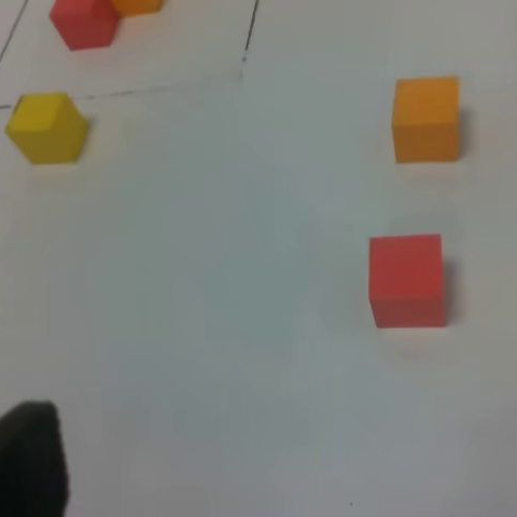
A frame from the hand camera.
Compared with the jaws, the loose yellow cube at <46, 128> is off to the left.
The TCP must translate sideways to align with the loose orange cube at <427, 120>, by 10.2 centimetres to the right.
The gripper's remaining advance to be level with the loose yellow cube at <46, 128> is 39.7 centimetres.
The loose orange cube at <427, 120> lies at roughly 41.3 centimetres from the camera.
